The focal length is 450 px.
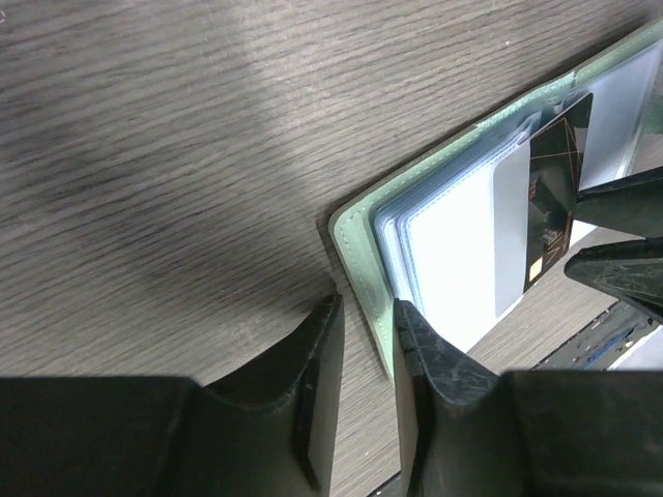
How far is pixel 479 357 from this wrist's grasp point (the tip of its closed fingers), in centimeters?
12.1

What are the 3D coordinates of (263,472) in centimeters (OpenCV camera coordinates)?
(-0.8, 2.7, 5.5)

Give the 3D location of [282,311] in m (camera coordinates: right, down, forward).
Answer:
(-0.015, 0.019, 0.140)

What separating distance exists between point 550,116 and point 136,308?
0.141m

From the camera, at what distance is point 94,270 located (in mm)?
104

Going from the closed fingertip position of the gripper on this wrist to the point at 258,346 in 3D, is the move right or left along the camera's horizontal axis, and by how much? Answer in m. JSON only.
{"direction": "left", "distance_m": 0.034}

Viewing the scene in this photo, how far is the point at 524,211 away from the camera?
161 millimetres

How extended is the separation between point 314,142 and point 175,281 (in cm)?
4.9

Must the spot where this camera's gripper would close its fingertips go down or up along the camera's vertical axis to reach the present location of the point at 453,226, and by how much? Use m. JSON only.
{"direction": "up", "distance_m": 0.026}

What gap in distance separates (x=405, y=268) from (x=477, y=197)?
0.033 m

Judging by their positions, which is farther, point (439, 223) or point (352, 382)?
point (352, 382)

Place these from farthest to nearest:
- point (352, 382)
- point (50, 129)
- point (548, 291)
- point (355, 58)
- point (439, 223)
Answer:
point (548, 291)
point (352, 382)
point (439, 223)
point (355, 58)
point (50, 129)

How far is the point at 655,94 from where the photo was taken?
0.193 meters

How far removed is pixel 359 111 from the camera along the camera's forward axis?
0.117 meters

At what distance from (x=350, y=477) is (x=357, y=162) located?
0.175 metres

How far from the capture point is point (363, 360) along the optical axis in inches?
7.04

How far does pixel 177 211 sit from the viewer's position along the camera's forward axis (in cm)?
10.6

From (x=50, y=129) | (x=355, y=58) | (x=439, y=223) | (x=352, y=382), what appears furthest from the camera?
(x=352, y=382)

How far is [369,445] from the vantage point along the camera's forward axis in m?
0.221

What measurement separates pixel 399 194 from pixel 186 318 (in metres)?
0.070

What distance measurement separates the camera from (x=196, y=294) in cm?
12.1

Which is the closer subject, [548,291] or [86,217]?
[86,217]

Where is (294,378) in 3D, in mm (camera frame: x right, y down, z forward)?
(-6, 23, 80)

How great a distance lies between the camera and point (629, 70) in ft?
0.524

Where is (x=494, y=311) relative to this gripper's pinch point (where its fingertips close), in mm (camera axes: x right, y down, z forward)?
(61, 9, 41)

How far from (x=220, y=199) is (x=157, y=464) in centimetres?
8.5

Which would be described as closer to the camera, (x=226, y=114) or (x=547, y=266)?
(x=226, y=114)
